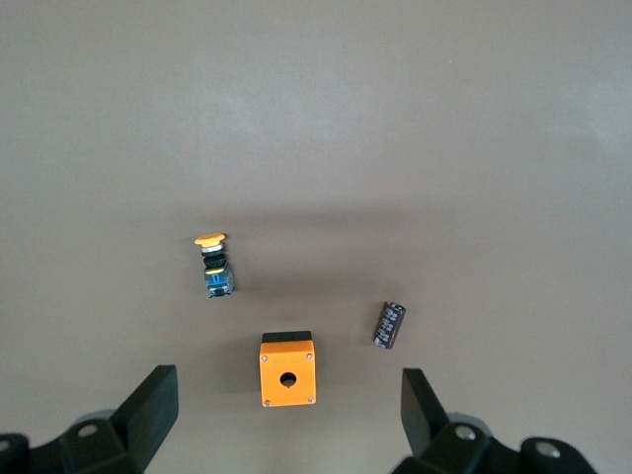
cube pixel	(x=287, y=370)
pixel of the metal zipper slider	no metal zipper slider in this image
